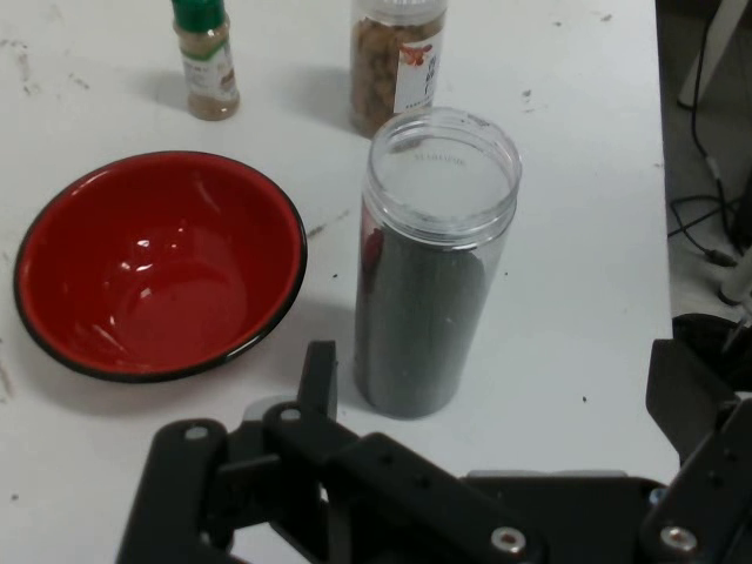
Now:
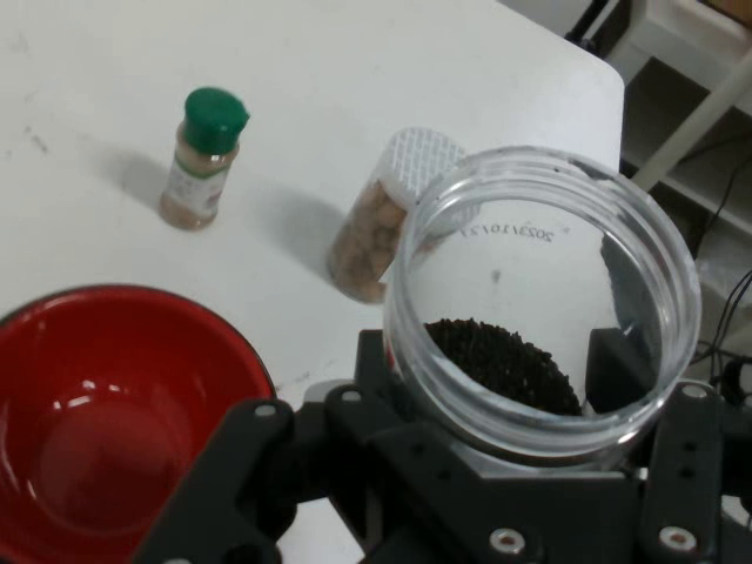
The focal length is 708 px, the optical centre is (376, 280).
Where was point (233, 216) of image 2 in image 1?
[256, 100]
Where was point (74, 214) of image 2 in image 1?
[119, 130]
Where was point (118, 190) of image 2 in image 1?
[152, 103]
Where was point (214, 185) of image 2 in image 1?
[220, 63]
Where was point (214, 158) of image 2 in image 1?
[209, 34]
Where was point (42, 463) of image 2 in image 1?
[125, 315]
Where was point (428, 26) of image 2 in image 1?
out of view
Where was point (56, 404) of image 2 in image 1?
[126, 265]
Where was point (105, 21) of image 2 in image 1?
out of view
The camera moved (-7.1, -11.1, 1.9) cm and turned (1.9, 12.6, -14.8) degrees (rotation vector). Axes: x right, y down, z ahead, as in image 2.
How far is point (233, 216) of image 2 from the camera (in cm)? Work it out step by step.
Same point in image 1: (256, 100)
Lens distortion: small
Corrected for the turn = (256, 100) rotated by (-1.9, -12.6, 14.8) degrees = (142, 69)
Shift in y = 69 - 216 = -147 px
Pixels from centre = 69 - 280 = -211 px
Depth = (focal length × move down - pixels from centre × move ahead) / shift = (708 × (-11.1) - (-211) × 1.9) / (-147) = (-7858.8 - (-400.9)) / (-147) = -7457.9 / (-147) = 50.7 cm
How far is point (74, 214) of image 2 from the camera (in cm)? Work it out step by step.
Same point in image 1: (119, 130)
Lens distortion: small
Corrected for the turn = (119, 130) rotated by (-1.9, -12.6, 14.8) degrees = (-20, 52)
Shift in y = 52 - 214 = -162 px
Pixels from centre = 52 - 280 = -228 px
Depth = (focal length × move down - pixels from centre × move ahead) / shift = (708 × (-11.1) - (-228) × 1.9) / (-162) = (-7858.8 - (-433.2)) / (-162) = -7425.6 / (-162) = 45.8 cm
